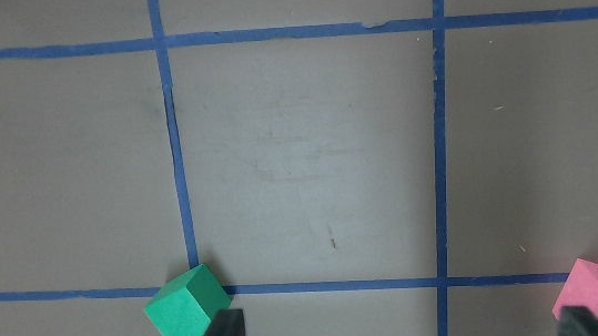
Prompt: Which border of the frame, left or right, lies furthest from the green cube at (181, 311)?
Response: Right.

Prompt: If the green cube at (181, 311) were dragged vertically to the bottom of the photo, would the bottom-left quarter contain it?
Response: Yes.

